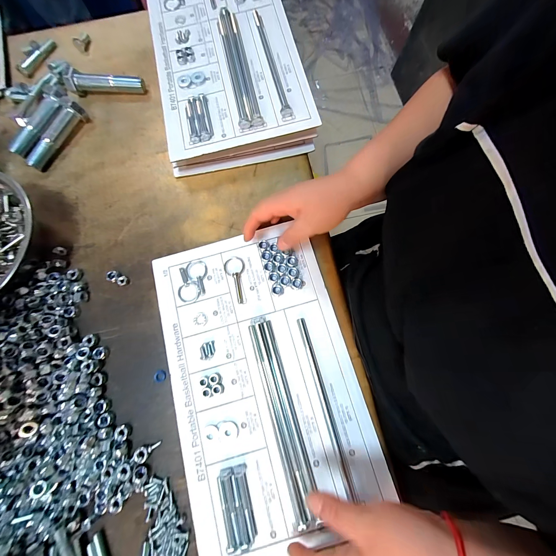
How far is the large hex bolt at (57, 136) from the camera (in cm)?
41.5
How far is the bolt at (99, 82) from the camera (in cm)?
43.6
